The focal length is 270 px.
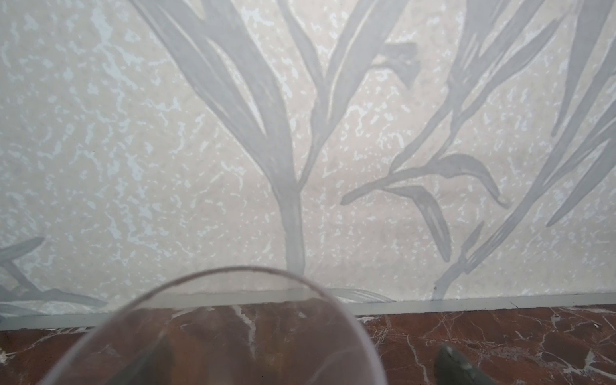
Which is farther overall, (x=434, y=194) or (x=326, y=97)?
(x=434, y=194)

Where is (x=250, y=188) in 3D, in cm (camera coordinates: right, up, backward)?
(-6.6, 0.3, -30.3)

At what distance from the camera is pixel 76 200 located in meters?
0.286

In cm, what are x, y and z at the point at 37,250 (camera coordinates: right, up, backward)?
(-31.4, -6.3, -30.0)

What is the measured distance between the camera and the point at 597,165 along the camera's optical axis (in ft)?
1.103

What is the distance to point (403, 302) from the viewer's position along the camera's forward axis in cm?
36.0

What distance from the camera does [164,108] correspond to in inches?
10.45

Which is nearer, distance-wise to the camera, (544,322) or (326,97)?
(326,97)

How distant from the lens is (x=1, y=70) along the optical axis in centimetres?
23.9

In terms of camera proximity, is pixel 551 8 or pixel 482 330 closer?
pixel 551 8

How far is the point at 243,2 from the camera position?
0.799 feet

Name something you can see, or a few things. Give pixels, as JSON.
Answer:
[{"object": "wine glass", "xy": [210, 384]}]

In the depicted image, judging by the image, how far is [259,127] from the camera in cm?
28.1

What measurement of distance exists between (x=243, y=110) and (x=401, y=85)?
0.534 ft

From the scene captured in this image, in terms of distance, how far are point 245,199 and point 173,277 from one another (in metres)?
0.137

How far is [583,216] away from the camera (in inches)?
14.15

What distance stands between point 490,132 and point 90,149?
0.428m

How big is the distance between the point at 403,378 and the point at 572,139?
0.320 metres
